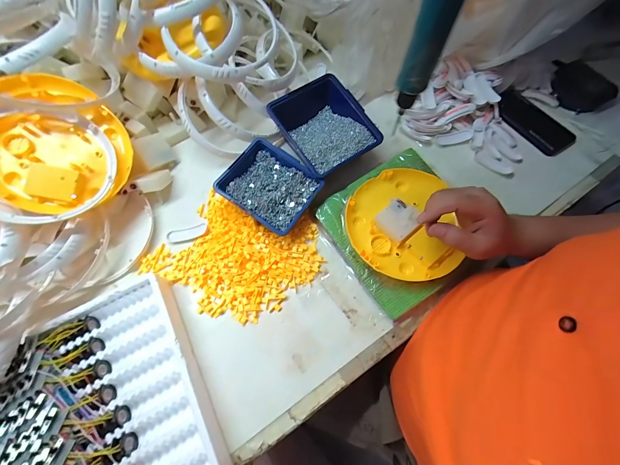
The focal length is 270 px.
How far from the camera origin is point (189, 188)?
471 mm

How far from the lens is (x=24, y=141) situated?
391 mm

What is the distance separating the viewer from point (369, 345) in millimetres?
376

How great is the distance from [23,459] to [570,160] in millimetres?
902

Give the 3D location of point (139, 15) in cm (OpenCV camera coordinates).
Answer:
(-23.6, -30.2, 36.9)

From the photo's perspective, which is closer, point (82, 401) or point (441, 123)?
point (82, 401)

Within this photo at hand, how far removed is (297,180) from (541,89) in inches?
21.20

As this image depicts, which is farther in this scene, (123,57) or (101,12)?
(123,57)

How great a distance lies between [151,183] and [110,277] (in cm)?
16.0

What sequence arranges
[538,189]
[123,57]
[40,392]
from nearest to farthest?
[40,392] < [123,57] < [538,189]

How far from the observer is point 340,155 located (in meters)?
0.44

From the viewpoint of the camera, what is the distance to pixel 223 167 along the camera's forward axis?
49.2cm

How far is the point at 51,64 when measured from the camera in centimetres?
44.8

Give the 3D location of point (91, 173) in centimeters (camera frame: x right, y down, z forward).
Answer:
(-34.5, -9.3, 41.9)

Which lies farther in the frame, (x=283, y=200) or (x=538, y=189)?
(x=538, y=189)

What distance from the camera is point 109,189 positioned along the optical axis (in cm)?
40.8

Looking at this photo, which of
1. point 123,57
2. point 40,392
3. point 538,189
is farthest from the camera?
point 538,189

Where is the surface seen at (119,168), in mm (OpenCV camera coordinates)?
(-309, -104, 430)

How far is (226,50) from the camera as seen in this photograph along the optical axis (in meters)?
0.41

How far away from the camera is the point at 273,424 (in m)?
0.34

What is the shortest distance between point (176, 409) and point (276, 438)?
0.441 ft

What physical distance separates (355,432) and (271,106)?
55.8 cm

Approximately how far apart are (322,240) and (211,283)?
7.34 inches
